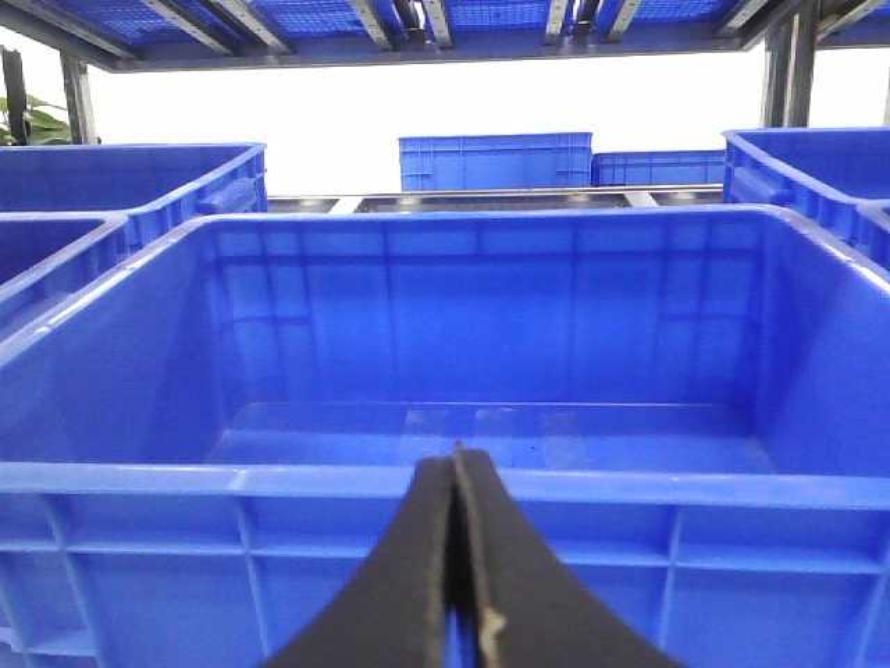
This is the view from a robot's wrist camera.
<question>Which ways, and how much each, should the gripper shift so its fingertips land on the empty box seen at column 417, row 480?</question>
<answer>left by 0.6 cm, up by 1.3 cm, back by 1.1 cm</answer>
